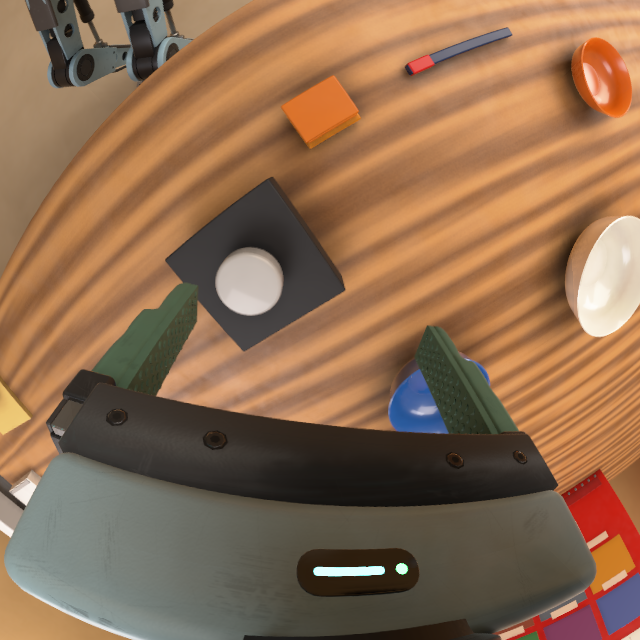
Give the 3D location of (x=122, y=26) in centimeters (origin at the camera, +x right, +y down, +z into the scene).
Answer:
(-70.3, -104.5, 65.2)

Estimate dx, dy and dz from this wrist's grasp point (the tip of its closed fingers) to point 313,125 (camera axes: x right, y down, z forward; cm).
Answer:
(-0.3, -18.3, 11.2)

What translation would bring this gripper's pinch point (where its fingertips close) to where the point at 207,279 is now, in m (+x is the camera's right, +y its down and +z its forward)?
(-0.107, -0.041, 0.149)

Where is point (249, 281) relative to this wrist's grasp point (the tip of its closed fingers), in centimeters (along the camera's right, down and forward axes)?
(-5.8, -3.5, 12.1)

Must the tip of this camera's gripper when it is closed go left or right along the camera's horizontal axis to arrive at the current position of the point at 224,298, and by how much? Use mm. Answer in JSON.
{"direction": "left", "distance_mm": 82}

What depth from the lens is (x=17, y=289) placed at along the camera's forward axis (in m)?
0.350

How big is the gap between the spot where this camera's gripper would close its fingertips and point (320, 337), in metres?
0.257

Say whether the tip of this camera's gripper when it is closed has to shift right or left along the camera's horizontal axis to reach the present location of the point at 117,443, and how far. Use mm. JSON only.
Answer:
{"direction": "left", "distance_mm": 34}

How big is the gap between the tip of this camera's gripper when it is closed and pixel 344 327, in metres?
0.253

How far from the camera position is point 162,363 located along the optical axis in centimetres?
10.4

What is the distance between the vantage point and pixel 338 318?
1.301 ft

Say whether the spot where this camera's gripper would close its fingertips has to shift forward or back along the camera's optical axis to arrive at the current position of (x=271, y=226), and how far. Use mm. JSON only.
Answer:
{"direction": "forward", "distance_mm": 128}

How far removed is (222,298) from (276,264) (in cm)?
5.7

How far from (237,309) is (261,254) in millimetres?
55

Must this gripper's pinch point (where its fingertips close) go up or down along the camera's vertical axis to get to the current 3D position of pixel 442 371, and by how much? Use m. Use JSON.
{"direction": "down", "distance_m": 0.021}

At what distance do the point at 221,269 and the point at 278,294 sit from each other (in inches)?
2.15

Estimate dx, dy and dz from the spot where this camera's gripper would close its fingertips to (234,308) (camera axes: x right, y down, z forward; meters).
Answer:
(-0.074, -0.012, 0.132)

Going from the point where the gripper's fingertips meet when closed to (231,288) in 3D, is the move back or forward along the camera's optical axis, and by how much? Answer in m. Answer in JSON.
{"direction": "forward", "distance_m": 0.123}

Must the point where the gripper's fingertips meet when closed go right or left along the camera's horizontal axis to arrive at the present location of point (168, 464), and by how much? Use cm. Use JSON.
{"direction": "left", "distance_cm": 2.3}

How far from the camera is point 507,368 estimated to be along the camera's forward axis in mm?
451
